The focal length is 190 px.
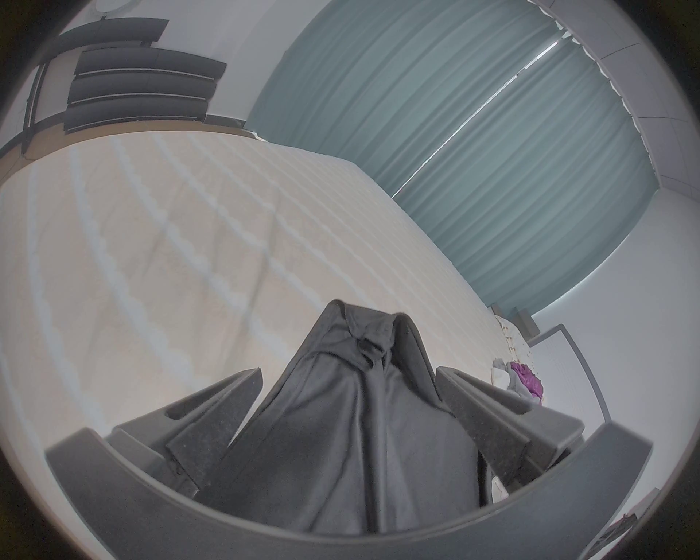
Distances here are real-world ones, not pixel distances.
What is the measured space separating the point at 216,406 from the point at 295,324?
0.453ft

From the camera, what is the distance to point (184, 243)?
0.509 ft

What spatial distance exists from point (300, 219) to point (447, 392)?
12.54 inches

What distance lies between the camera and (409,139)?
1.139 metres

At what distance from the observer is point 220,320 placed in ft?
0.470

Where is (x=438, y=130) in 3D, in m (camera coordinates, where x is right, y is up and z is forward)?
(0.624, 1.051, 1.039)

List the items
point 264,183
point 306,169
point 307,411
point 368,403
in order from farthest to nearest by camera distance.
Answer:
1. point 306,169
2. point 264,183
3. point 368,403
4. point 307,411

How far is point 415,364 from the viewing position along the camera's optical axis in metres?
0.220

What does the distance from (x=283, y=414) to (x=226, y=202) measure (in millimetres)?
267

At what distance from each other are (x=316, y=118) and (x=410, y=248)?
4.786 ft

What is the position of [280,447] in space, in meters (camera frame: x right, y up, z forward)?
(-0.052, -0.128, 0.110)

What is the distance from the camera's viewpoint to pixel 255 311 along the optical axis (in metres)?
0.171

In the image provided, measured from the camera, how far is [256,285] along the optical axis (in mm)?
188

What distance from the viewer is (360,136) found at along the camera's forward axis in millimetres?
1240

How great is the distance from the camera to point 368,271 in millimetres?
358

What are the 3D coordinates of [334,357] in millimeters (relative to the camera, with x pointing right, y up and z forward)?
(-16, -82, 190)

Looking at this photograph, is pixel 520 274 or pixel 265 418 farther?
pixel 520 274

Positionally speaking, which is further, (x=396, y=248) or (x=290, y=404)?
(x=396, y=248)

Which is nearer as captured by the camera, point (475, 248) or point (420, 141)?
point (420, 141)

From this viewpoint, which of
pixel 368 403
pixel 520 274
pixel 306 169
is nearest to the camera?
pixel 368 403

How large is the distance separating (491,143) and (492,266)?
37.42 inches

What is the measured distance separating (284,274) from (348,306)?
0.090 meters

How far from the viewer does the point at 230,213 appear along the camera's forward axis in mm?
219
